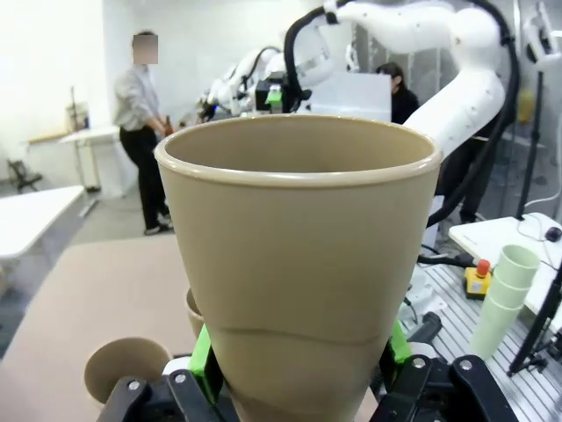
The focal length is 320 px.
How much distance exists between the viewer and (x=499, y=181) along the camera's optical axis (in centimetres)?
279.4

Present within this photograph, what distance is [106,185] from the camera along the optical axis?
3.325 m

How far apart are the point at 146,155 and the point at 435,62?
3169 mm

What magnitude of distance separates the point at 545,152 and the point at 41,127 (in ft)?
20.134

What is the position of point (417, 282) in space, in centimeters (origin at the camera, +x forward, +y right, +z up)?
(73.2, 33.8, -16.4)

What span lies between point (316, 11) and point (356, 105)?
59.35 inches

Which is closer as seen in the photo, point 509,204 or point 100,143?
point 509,204

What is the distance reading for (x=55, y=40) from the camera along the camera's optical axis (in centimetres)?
320.6

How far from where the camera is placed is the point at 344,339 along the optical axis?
8.0 centimetres

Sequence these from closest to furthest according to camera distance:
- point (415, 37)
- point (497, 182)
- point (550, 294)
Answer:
point (550, 294) → point (415, 37) → point (497, 182)

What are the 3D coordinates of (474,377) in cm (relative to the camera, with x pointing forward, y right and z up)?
(7.7, 6.0, -5.0)

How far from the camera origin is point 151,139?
212.5 centimetres

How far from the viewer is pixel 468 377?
77 millimetres

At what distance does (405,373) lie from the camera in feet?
0.293

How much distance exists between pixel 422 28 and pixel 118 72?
3774mm

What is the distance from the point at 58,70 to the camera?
343.2 centimetres

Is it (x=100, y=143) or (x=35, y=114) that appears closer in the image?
(x=100, y=143)

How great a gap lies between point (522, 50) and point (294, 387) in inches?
125.23

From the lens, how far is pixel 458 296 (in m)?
0.748

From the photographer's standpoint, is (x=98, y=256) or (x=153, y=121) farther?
(x=153, y=121)

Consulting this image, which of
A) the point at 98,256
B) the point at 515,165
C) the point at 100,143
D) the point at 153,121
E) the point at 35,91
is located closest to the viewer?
the point at 98,256

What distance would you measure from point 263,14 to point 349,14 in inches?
177.70

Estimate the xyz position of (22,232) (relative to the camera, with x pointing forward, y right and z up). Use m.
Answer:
(0.818, -0.862, -0.055)
